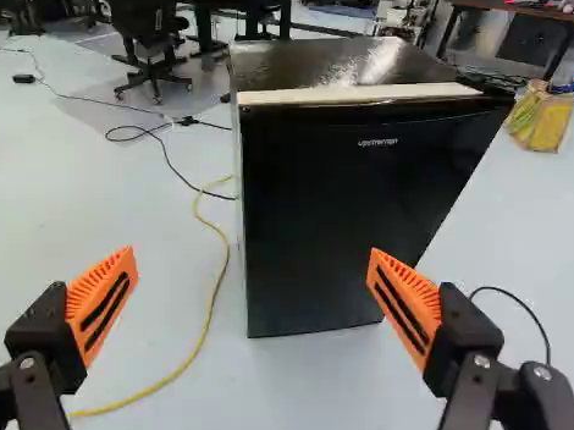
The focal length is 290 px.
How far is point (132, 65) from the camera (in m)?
2.956
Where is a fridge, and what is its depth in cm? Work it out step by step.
Location: (363, 220)
Edge pixels: (239, 191), (469, 177)
Apparent size = √((469 − 239)² + (191 − 177)²) = 230 px
True size ≈ 46.1 cm
Depth = focal length × true size ÷ apparent size = 290 × 46.1 ÷ 230 = 58.1 cm
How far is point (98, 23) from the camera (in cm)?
459.4
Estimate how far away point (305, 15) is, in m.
5.169
